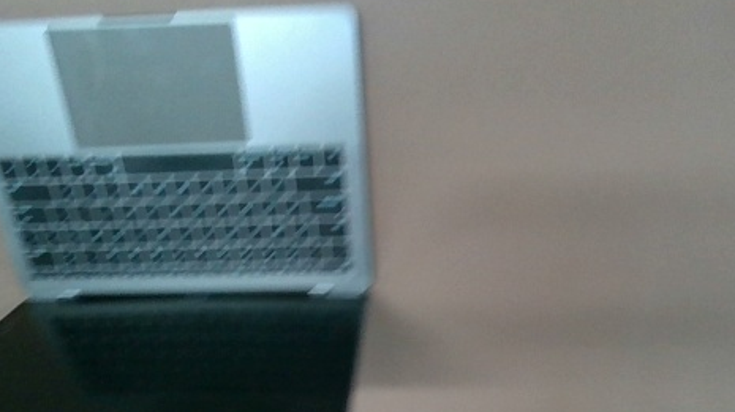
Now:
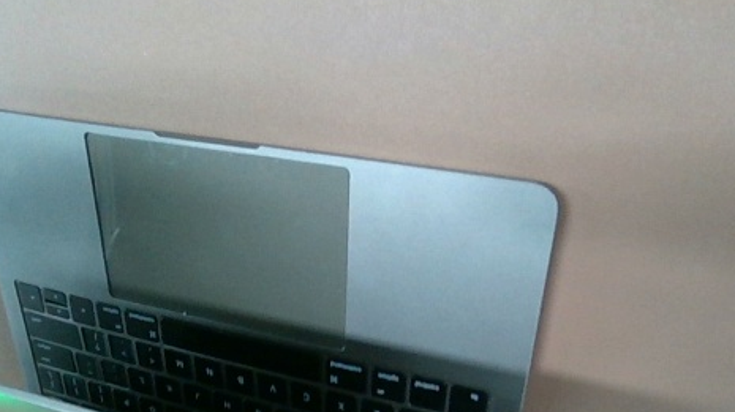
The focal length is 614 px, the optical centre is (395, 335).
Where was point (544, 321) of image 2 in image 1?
[362, 98]
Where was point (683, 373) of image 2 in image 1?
[442, 111]
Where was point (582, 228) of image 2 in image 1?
[370, 34]
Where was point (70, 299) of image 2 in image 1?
[43, 163]
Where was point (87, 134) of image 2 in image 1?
[47, 31]
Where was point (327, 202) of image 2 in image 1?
[222, 46]
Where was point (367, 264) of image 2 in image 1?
[253, 82]
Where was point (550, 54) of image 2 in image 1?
out of view
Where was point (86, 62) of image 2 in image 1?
out of view
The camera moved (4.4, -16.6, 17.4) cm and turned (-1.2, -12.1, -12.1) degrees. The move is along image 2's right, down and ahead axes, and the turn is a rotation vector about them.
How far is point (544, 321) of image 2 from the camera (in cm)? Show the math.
Match in image 1: (362, 98)
Lens distortion: small
Without the rotation = (362, 98) rotated by (1.2, 12.1, 12.1) degrees = (546, 90)
Parallax in y = 90 − 321 = -231 px
Pixels from centre = 90 − 335 = -245 px
Depth = (focal length × move down − pixels from centre × move ahead) / parallax = (614 × (-16.6) − (-245) × 17.4) / (-231) = (-10192.4 − (-4263)) / (-231) = -5929.4 / (-231) = 25.7 cm
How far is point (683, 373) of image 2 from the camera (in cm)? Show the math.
Match in image 1: (442, 111)
Lens distortion: small
Without the rotation = (442, 111) rotated by (1.2, 12.1, 12.1) degrees = (628, 115)
Parallax in y = 115 − 373 = -258 px
Pixels from centre = 115 − 335 = -220 px
Depth = (focal length × move down − pixels from centre × move ahead) / parallax = (614 × (-16.6) − (-220) × 17.4) / (-258) = (-10192.4 − (-3828)) / (-258) = -6364.4 / (-258) = 24.7 cm
